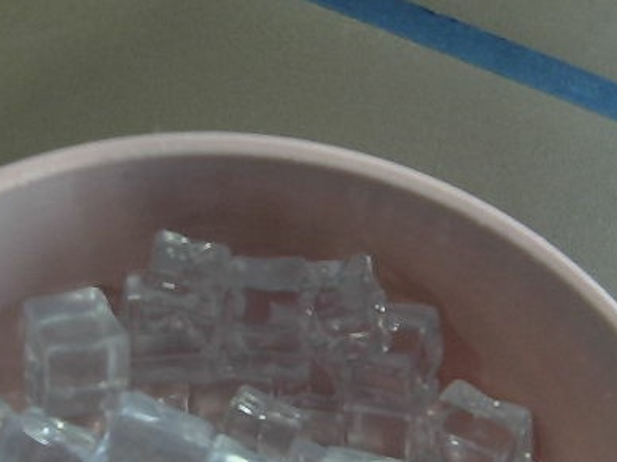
Would you need to subtract from the ice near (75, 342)'s x-coordinate to reach the centre's x?
No
Would the NumPy slice img[:, :img.shape[1] // 2] include the ice?
Yes
